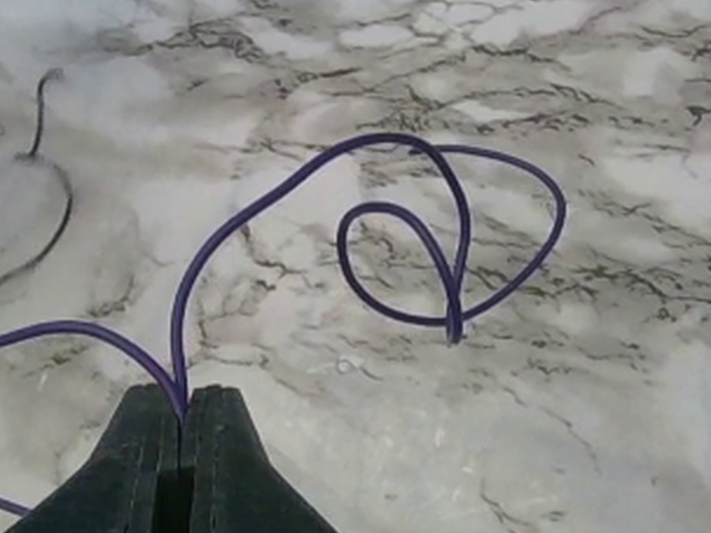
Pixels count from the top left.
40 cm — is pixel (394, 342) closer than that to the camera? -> Yes
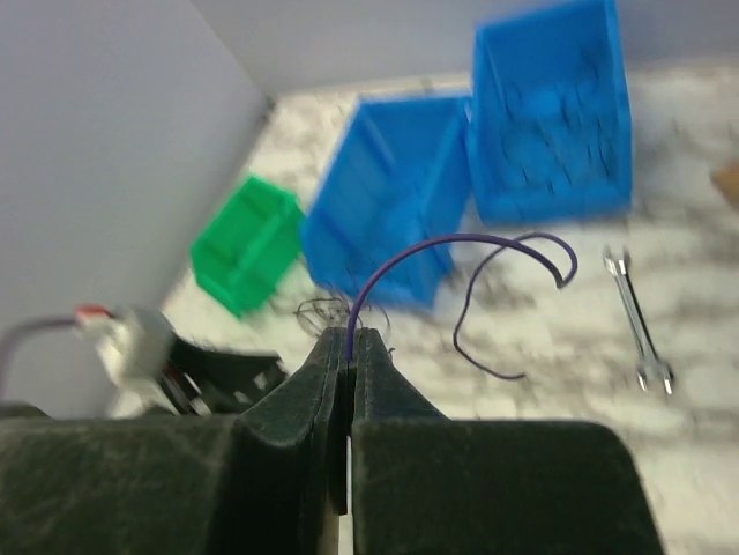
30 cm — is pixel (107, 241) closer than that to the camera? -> No
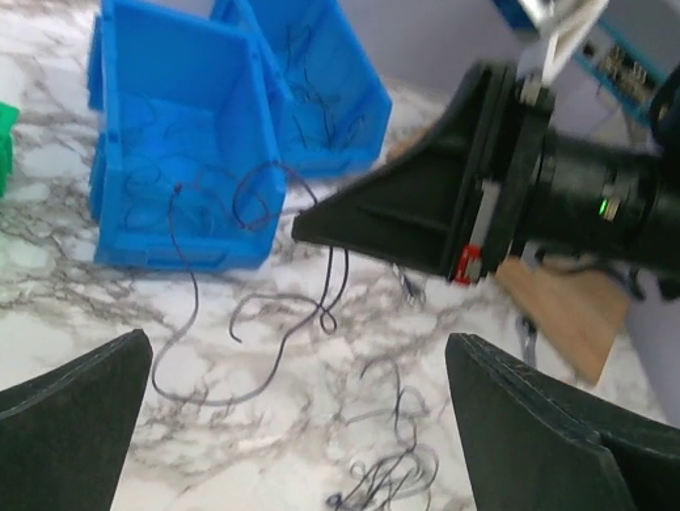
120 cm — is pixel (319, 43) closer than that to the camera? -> Yes
